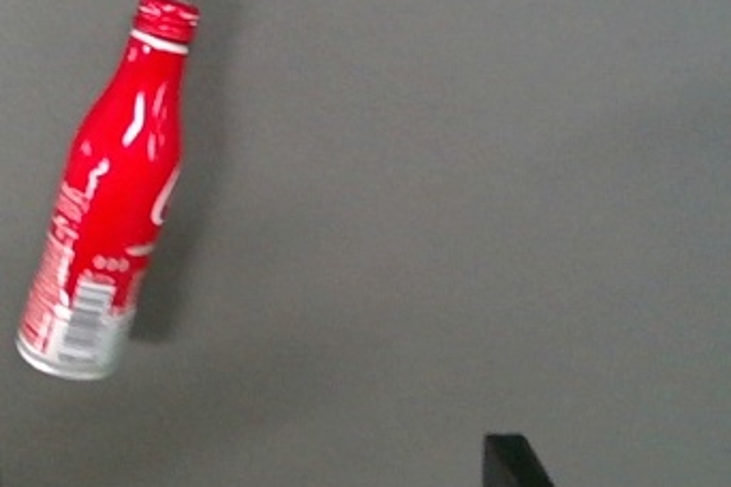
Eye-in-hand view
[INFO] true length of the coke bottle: 0.185 metres
